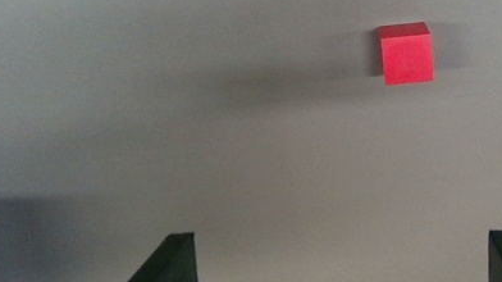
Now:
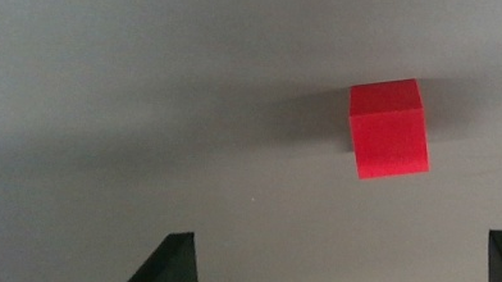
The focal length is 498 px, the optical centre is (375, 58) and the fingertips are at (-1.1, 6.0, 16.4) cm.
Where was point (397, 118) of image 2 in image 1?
[412, 41]
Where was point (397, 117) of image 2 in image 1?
[412, 40]
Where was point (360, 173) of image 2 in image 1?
[386, 80]
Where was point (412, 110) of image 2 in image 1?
[423, 35]
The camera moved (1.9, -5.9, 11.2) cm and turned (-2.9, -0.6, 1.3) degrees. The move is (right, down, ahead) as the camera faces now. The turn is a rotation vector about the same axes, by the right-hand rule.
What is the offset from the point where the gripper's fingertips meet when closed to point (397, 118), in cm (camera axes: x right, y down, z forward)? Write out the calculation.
Same point in image 1: (412, 41)
Lens distortion: small
Corrected for the turn = (412, 41) rotated by (2.9, 0.6, -1.3) degrees = (417, 15)
Shift in y = 15 - 118 = -103 px
Pixels from centre = 15 - 58 = -43 px
Depth = (focal length * move down - pixels from centre * move ahead) / shift = (498 * (-5.9) - (-43) * 11.2) / (-103) = (-2938.2 - (-481.6)) / (-103) = -2456.6 / (-103) = 23.9 cm
Right of the camera = (x - centre x) * depth / focal length = (397 - 375) * 23.9 / 498 = 1.1 cm
Down from the camera = (y - centre y) * depth / focal length = (118 - 58) * 23.9 / 498 = 2.9 cm
Offset = (right, down, depth) - fingertips = (1.1, 2.9, 23.9) - (-1.1, 6.0, 16.4) = (2.2, -3.1, 7.5) cm
If I closed now, would that point be between the fingertips? no
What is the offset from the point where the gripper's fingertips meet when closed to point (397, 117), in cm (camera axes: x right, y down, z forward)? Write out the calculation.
Same point in image 1: (412, 40)
Lens distortion: small
Corrected for the turn = (412, 40) rotated by (2.9, 0.6, -1.3) degrees = (417, 14)
Shift in y = 14 - 117 = -103 px
Pixels from centre = 14 - 58 = -44 px
Depth = (focal length * move down - pixels from centre * move ahead) / shift = (498 * (-5.9) - (-44) * 11.2) / (-103) = (-2938.2 - (-492.8)) / (-103) = -2445.4 / (-103) = 23.7 cm
Right of the camera = (x - centre x) * depth / focal length = (397 - 375) * 23.7 / 498 = 1.0 cm
Down from the camera = (y - centre y) * depth / focal length = (117 - 58) * 23.7 / 498 = 2.8 cm
Offset = (right, down, depth) - fingertips = (1.0, 2.8, 23.7) - (-1.1, 6.0, 16.4) = (2.1, -3.2, 7.3) cm
If I closed now, would that point be between the fingertips? no
